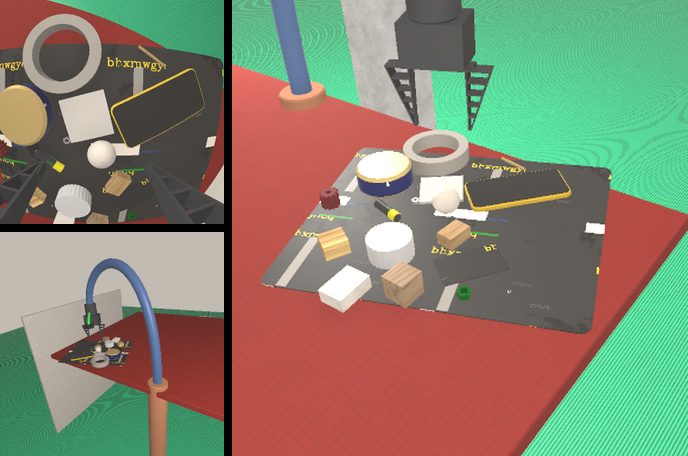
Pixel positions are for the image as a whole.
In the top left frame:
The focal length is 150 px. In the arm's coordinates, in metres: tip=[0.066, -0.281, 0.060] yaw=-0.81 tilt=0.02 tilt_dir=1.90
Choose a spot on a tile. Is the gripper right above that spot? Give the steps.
Tile: at (86, 116)
Going straight down, the gripper lands at: (97, 124)
Error right in the picture ≈ -0.016 m
Error up in the picture ≈ 0.011 m
Picture right, in the arm's axes = (cos(yaw), sin(yaw)) = (cos(-0.81), sin(-0.81)) = (0.689, -0.724)
Picture up, in the arm's axes = (-sin(yaw), cos(yaw)) = (0.724, 0.689)
Move = error right · picture right + error up · picture up = -0.016 · (0.689, -0.724) + 0.011 · (0.724, 0.689) = (-0.003, 0.019) m
Target = tip + move = (0.066, -0.281) + (-0.003, 0.019) = (0.063, -0.262) m
Distance to move = √((-0.003)² + 0.019²) = 0.019 m
Lined up (within 0.02 m)? 0.019 < 0.02, so yes
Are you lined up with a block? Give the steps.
Block: at (118, 183)
Going straight down, the gripper lands at: (97, 124)
Error right in the picture ≈ 0.033 m
Error up in the picture ≈ -0.094 m
Picture right, in the arm's axes = (cos(yaw), sin(yaw)) = (cos(-0.81), sin(-0.81)) = (0.689, -0.724)
Picture up, in the arm's axes = (-sin(yaw), cos(yaw)) = (0.724, 0.689)
Move = error right · picture right + error up · picture up = 0.033 · (0.689, -0.724) + (-0.094) · (0.724, 0.689) = (-0.045, -0.089) m
Target = tip + move = (0.066, -0.281) + (-0.045, -0.089) = (0.021, -0.370) m
Distance to move = √((-0.045)² + (-0.089)²) = 0.100 m
Lined up (within 0.02 m)? 0.100 ≥ 0.02, so no
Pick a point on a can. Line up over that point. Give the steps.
Can: at (24, 114)
Going straight down, the gripper lands at: (97, 124)
Error right in the picture ≈ -0.094 m
Error up in the picture ≈ 0.017 m
Picture right, in the arm's axes = (cos(yaw), sin(yaw)) = (cos(-0.81), sin(-0.81)) = (0.689, -0.724)
Picture up, in the arm's axes = (-sin(yaw), cos(yaw)) = (0.724, 0.689)
Move = error right · picture right + error up · picture up = -0.094 · (0.689, -0.724) + 0.017 · (0.724, 0.689) = (-0.052, 0.080) m
Target = tip + move = (0.066, -0.281) + (-0.052, 0.080) = (0.014, -0.201) m
Distance to move = √((-0.052)² + 0.080²) = 0.095 m
Lined up before moving (within 0.02 m)? 0.095 ≥ 0.02, so no
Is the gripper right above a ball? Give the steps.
Ball: at (101, 154)
Going straight down, the gripper lands at: (97, 124)
Error right in the picture ≈ 0.006 m
Error up in the picture ≈ -0.030 m
Picture right, in the arm's axes = (cos(yaw), sin(yaw)) = (cos(-0.81), sin(-0.81)) = (0.689, -0.724)
Picture up, in the arm's axes = (-sin(yaw), cos(yaw)) = (0.724, 0.689)
Move = error right · picture right + error up · picture up = 0.006 · (0.689, -0.724) + (-0.030) · (0.724, 0.689) = (-0.018, -0.025) m
Target = tip + move = (0.066, -0.281) + (-0.018, -0.025) = (0.048, -0.306) m
Distance to move = √((-0.018)² + (-0.025)²) = 0.031 m
Lined up (within 0.02 m)? 0.031 ≥ 0.02, so no
